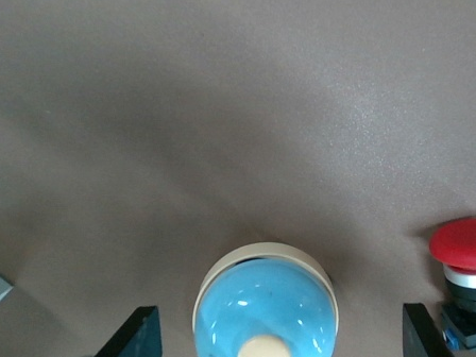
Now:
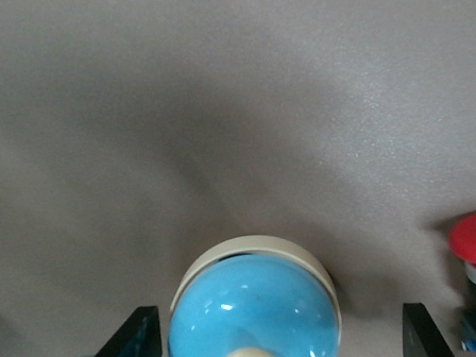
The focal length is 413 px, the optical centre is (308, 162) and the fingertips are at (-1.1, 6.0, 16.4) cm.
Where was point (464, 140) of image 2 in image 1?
[442, 160]
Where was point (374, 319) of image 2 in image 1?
[366, 311]
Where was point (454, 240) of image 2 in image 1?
[433, 246]
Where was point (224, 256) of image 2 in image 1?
[240, 261]
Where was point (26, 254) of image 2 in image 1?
[70, 259]
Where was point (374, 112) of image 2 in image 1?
[366, 137]
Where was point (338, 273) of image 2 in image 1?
[335, 273]
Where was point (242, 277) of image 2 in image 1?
[255, 278]
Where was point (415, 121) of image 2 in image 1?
[401, 145]
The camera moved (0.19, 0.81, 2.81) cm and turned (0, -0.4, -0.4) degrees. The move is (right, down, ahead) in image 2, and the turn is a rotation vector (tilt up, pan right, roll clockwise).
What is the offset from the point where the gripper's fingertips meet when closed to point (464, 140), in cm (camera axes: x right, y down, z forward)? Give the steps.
In image 1: (442, 160)
Lens distortion: small
With the camera's turn undone = (442, 160) rotated by (0, 0.4, 0.4) degrees = (445, 161)
Disparity in y = 161 - 140 = 21 px
Pixels from centre = 161 - 162 = -1 px
Depth = (focal length * move down - pixels from centre * move ahead) / disparity = (413 * 0.81 - (-1) * 2.81) / 21 = (334.53 - (-2.81)) / 21 = 337.34 / 21 = 16.1 cm
Right of the camera = (x - centre x) * depth / focal length = (464 - 308) * 16.1 / 413 = 6.1 cm
Down from the camera = (y - centre y) * depth / focal length = (140 - 162) * 16.1 / 413 = -0.9 cm
From the fingertips = (right, down, depth) - fingertips = (6.1, -0.9, 16.1) - (-1.1, 6.0, 16.4) = (7.2, -6.9, -0.3) cm
Would closing now pinch that exact spot? no
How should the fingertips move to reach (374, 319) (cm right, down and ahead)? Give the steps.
In image 1: (366, 311)
Lens distortion: small
With the camera's turn undone = (366, 311) rotated by (0, 0.4, 0.4) degrees = (368, 312)
Disparity in y = 312 - 319 = -7 px, too small to triangulate
Estimated depth ~ 16.3 cm
Right of the camera = (x - centre x) * depth / focal length = (374 - 308) * 16.3 / 413 = 2.6 cm
Down from the camera = (y - centre y) * depth / focal length = (319 - 162) * 16.3 / 413 = 6.2 cm
From the fingertips = (right, down, depth) - fingertips = (2.6, 6.2, 16.3) - (-1.1, 6.0, 16.4) = (3.7, 0.2, -0.1) cm
Would closing now pinch that exact spot? maybe
